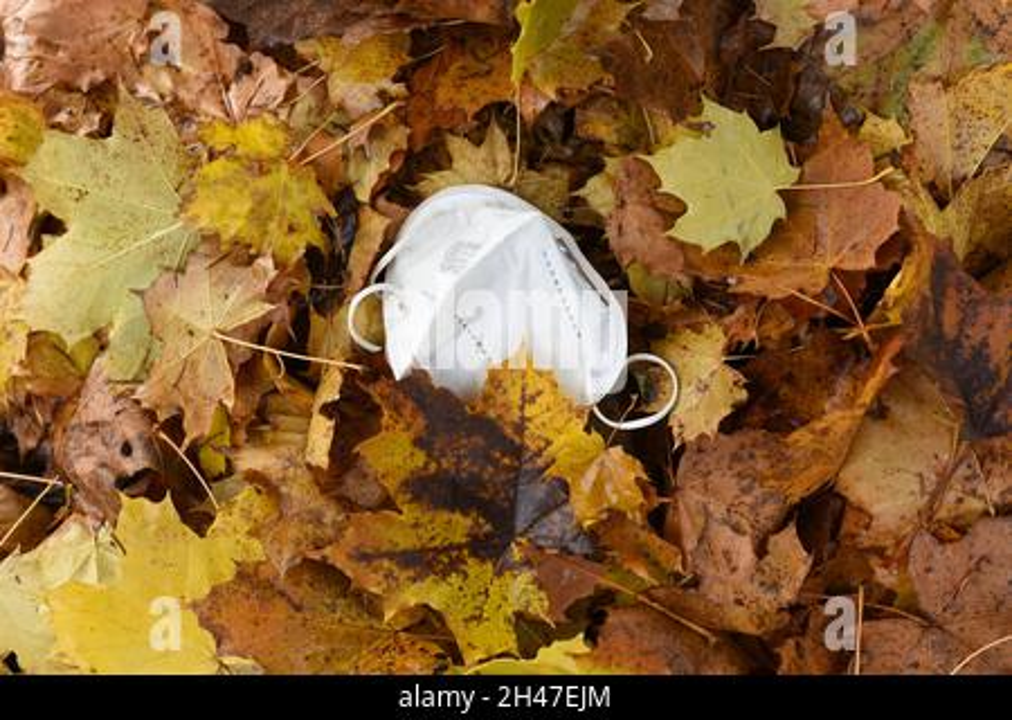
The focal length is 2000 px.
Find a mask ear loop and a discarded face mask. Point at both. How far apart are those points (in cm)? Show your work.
Mask ear loop: at (657, 412), depth: about 94.8 cm
Discarded face mask: at (500, 300), depth: about 93.8 cm
Gap across the image: about 9.2 cm
Depth gap = 94.8 - 93.8 = 1.0 cm
Total distance = sqrt(gap across the image^2 + depth gap^2) = sqrt(9.2^2 + 1.0^2) = 9.3 cm
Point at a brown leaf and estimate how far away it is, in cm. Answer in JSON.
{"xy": [309, 626], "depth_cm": 89.7}
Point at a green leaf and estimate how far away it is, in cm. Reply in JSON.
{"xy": [106, 230], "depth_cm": 94.8}
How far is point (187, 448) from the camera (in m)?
0.962
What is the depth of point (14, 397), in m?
0.989
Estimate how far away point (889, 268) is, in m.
0.952
